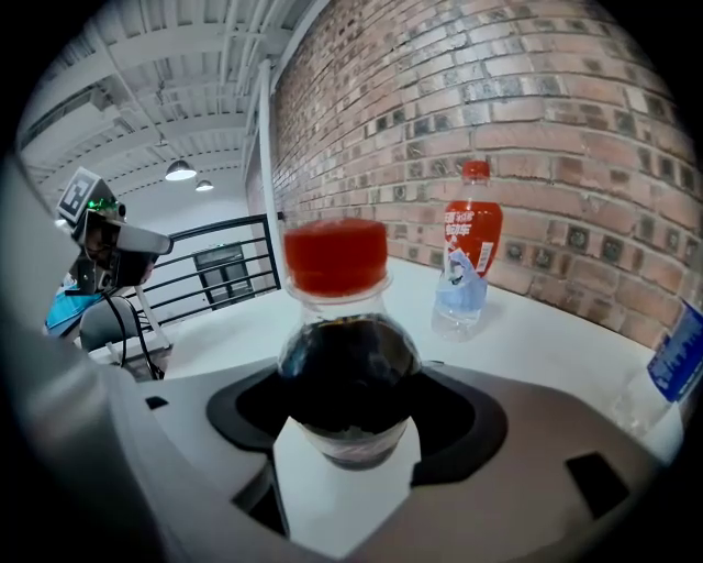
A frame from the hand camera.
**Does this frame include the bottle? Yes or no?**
yes

